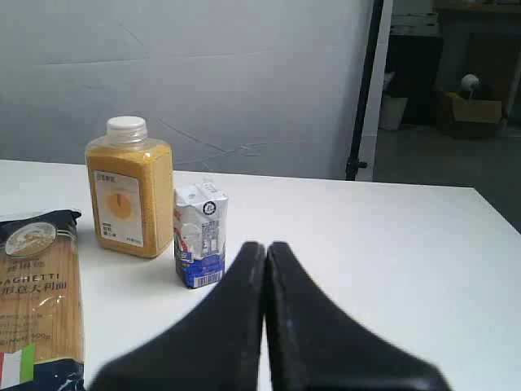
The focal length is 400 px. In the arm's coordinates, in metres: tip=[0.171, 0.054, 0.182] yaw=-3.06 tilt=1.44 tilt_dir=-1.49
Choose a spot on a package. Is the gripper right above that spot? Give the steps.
Package: pixel (37, 302)
Spot straight below the gripper: below the image
Error right in the image ≈ -0.191 m
Error up in the image ≈ 0.182 m
Image right, in the arm's axes = (cos(yaw), sin(yaw)) = (cos(-3.06), sin(-3.06)) = (-0.997, -0.082)
Image up, in the arm's axes = (-sin(yaw), cos(yaw)) = (0.082, -0.997)
Move = error right * image right + error up * image up = -0.191 * (-0.997, -0.082) + 0.182 * (0.082, -0.997) = (0.205, -0.166) m
New position = tip + move = (0.171, 0.054) + (0.205, -0.166) = (0.376, -0.112) m
Length of the move = sqrt(0.205^2 + (-0.166)^2) = 0.264 m
Lined up (within 0.02 m)? 0.264 >= 0.02, so no
